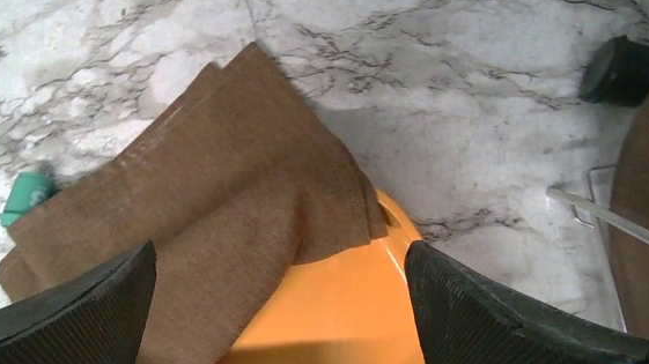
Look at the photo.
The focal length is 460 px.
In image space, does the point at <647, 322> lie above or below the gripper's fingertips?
In the camera image, the point at <647, 322> is below the gripper's fingertips.
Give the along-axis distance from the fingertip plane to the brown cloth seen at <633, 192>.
7.6 cm forward.
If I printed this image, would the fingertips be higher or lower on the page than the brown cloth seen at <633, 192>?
The fingertips are lower in the image.
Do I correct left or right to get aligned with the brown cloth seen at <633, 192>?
Should be right.
